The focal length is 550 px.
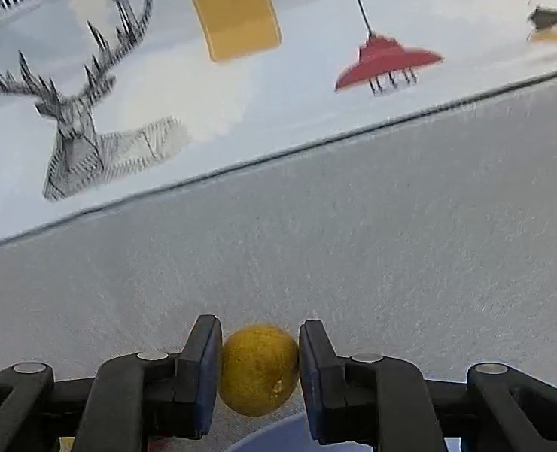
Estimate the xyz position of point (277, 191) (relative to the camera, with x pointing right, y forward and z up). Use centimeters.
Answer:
(-0.1, 34.9, 2.1)

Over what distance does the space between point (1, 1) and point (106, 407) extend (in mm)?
447

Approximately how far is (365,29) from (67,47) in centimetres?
25.3

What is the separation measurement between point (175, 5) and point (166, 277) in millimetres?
234

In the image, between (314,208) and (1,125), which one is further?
(1,125)

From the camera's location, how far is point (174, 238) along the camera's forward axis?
0.348 meters

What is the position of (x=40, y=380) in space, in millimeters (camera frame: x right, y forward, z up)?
(-40, 87, -27)

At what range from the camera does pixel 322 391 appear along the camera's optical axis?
0.101 meters

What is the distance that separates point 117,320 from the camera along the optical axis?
32.1 cm

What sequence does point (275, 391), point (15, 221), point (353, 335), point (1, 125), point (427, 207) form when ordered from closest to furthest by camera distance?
point (275, 391)
point (353, 335)
point (427, 207)
point (15, 221)
point (1, 125)

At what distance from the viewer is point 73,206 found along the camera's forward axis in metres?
0.393

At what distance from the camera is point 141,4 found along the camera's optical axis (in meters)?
0.429

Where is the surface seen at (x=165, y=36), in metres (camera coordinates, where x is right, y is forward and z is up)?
(-0.093, 0.445, 0.157)

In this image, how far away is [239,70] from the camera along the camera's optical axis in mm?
433

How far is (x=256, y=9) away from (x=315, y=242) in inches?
8.65

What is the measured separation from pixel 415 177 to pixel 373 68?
0.112 m

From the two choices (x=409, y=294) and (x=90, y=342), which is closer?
(x=409, y=294)

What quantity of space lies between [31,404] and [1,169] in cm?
42.8

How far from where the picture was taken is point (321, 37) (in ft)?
1.408

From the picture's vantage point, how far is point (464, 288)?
27.4 cm

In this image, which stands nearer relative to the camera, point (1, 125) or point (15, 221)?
point (15, 221)

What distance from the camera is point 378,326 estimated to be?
0.905 ft

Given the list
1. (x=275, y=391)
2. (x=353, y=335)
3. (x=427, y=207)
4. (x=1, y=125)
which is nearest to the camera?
(x=275, y=391)
